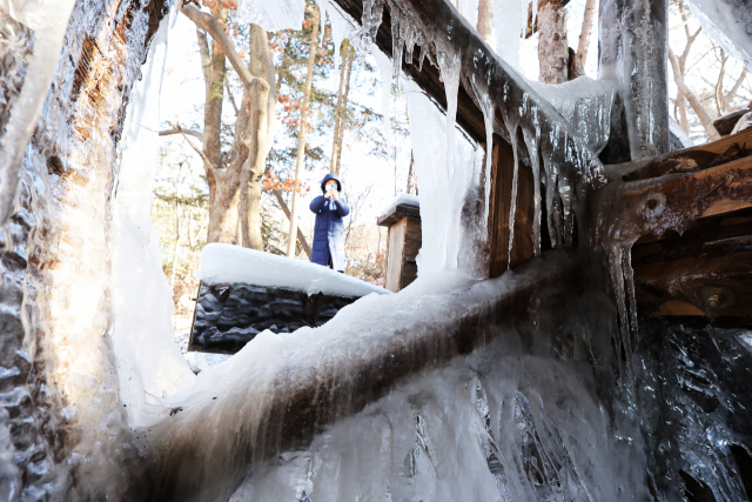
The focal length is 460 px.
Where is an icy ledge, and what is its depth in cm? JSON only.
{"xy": [277, 272], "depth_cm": 396.3}
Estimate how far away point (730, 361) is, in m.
3.73
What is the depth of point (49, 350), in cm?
180.8
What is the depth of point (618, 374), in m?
3.26
